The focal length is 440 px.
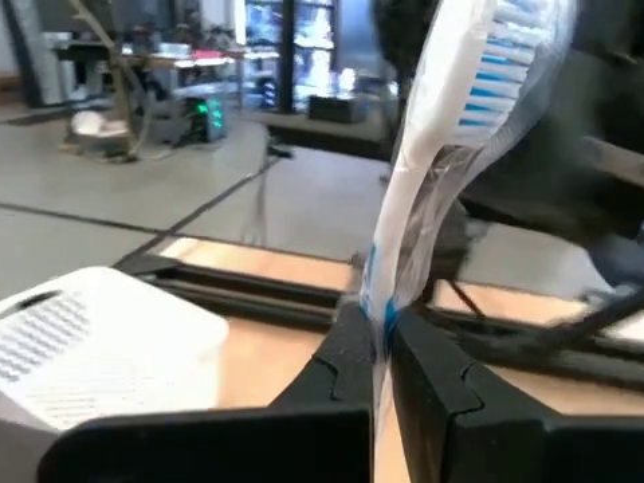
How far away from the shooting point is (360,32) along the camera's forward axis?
0.83 metres

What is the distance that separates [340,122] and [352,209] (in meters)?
2.15

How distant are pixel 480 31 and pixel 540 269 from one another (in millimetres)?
2636

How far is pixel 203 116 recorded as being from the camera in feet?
14.63

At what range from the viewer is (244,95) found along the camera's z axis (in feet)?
17.57

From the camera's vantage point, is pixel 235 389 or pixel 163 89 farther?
pixel 163 89

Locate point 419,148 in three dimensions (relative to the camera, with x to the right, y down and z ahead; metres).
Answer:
(0.020, -0.019, 0.090)

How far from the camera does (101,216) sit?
2815 mm

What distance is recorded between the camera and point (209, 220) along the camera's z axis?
2840mm

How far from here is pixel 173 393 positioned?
335mm

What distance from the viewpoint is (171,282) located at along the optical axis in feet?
1.89

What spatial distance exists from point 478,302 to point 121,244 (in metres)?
2.33

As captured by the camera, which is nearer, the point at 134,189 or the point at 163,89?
the point at 134,189

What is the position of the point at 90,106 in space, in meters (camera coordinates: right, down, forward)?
(-2.256, -1.317, 4.330)

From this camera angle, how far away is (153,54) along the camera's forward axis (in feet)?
13.42

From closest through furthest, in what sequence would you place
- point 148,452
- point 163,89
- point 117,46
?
point 148,452
point 117,46
point 163,89

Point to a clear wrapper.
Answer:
(446, 160)

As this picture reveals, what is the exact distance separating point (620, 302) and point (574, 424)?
1.523 feet
